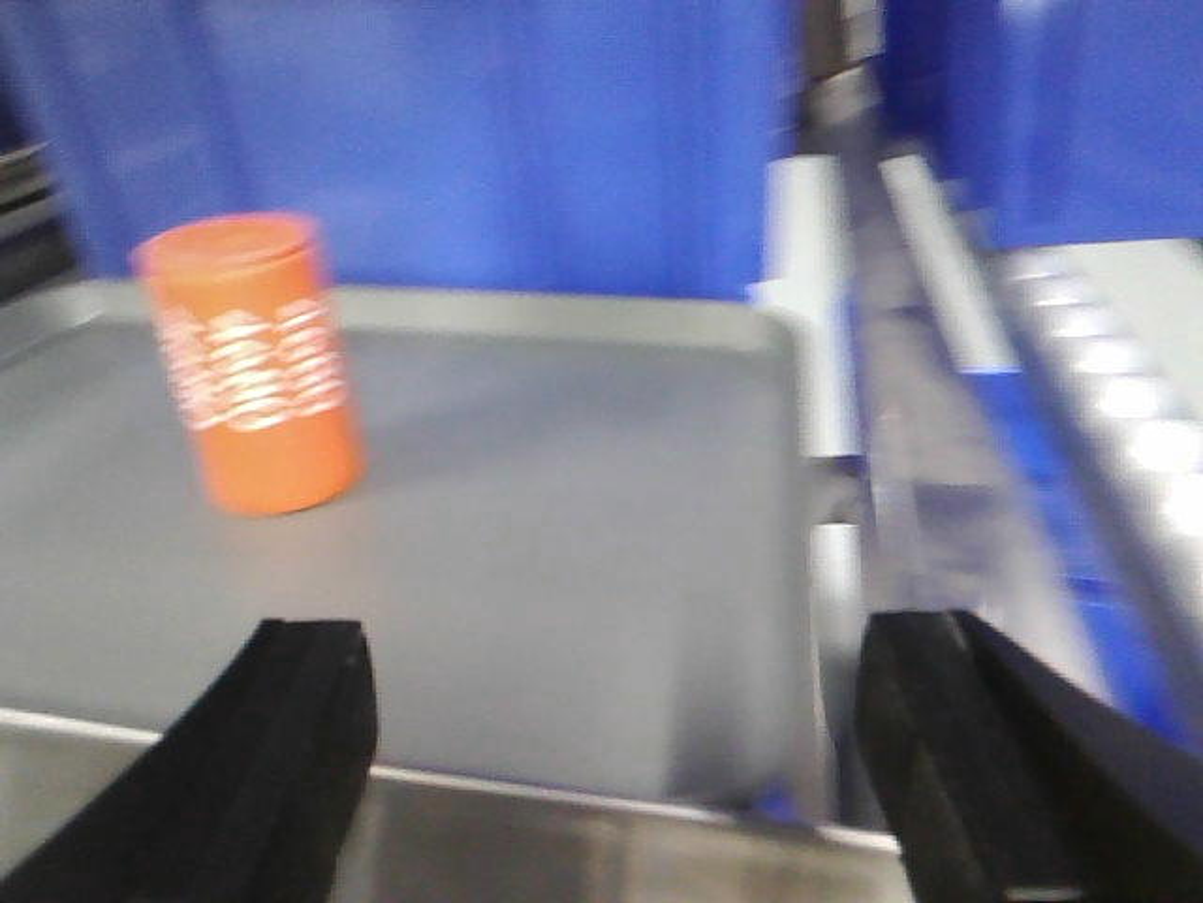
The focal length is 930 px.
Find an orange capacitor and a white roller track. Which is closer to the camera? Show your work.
Orange capacitor: pixel (254, 364), depth ≈ 26.6 cm
White roller track: pixel (1109, 416), depth ≈ 34.2 cm
Comparison: 26.6 < 34.2
Closer: orange capacitor
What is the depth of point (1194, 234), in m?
0.508
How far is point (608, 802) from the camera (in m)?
0.175
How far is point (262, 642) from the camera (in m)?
0.102
